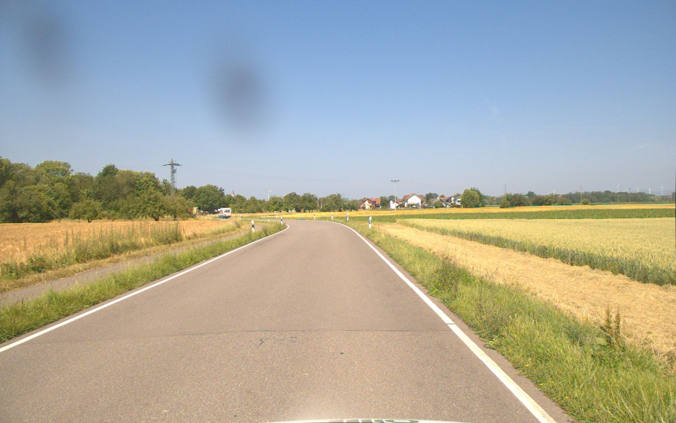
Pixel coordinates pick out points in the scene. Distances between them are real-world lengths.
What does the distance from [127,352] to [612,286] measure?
1241cm

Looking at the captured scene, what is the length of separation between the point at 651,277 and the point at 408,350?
11451 mm

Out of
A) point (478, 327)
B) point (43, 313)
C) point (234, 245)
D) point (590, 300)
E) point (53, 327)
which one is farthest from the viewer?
point (234, 245)

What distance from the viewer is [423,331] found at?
23.6ft

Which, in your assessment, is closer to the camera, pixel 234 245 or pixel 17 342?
pixel 17 342

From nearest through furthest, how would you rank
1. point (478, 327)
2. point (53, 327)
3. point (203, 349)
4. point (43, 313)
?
point (203, 349)
point (478, 327)
point (53, 327)
point (43, 313)

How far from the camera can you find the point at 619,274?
16.5 metres

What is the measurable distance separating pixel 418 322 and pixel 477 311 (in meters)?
0.90

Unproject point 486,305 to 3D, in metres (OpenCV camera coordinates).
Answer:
(2.01, 1.30, 8.01)

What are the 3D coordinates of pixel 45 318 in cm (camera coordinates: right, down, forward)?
(-438, 154, 836)

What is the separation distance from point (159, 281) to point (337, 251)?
26.0 feet

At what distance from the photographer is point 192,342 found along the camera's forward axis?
668 centimetres

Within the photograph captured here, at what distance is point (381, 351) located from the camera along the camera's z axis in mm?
6109

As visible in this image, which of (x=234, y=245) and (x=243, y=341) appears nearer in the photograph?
(x=243, y=341)

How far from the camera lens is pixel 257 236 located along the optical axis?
107 feet

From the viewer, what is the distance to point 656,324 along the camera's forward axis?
31.5 feet

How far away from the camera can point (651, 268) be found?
15.0 meters

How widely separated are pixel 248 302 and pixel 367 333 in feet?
9.66

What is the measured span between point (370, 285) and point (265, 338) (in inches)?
192

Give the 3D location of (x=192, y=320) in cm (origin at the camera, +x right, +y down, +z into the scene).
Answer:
(-213, 151, 804)

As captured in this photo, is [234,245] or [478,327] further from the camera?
[234,245]

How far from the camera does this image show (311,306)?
8871 mm

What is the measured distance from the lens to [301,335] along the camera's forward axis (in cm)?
691
